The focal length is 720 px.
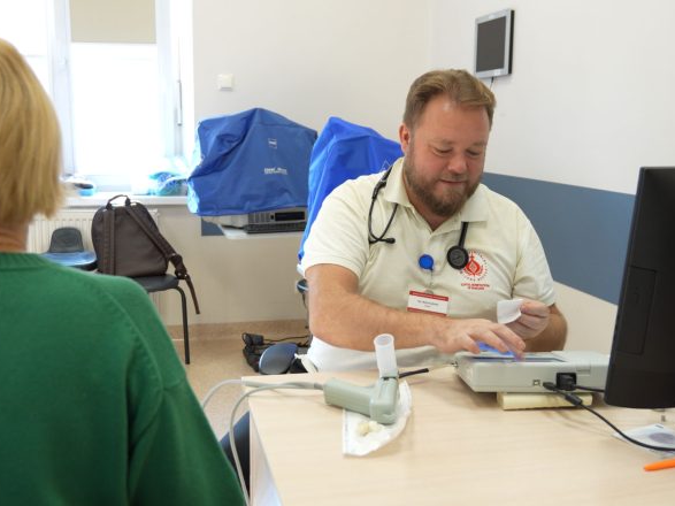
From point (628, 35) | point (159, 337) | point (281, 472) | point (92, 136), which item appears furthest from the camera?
point (92, 136)

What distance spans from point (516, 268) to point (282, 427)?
89 centimetres

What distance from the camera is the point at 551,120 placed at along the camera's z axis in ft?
9.72

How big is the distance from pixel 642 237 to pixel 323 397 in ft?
2.12

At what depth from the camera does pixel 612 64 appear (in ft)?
8.42

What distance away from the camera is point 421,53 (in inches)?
172

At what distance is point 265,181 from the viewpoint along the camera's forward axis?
3720mm

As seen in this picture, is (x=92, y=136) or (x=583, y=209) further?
(x=92, y=136)

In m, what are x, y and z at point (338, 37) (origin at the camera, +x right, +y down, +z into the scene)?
(0.01, -1.27, 4.23)

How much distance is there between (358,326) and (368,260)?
0.74 feet

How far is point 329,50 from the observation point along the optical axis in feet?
13.9

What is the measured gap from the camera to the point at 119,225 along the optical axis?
3.75m

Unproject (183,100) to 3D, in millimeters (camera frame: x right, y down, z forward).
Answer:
(-952, -942, 4466)

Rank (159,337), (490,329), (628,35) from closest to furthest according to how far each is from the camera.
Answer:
1. (159,337)
2. (490,329)
3. (628,35)

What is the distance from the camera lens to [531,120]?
3110 millimetres

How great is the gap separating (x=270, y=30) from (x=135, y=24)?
2.95ft

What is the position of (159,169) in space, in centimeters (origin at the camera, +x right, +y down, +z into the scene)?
(-106, -50, 431)

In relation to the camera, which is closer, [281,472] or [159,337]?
[159,337]

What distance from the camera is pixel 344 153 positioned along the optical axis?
2.73m

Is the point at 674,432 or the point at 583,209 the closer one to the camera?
the point at 674,432

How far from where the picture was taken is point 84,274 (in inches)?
28.5

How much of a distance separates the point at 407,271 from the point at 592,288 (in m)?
1.21

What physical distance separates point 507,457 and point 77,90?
3.94 m
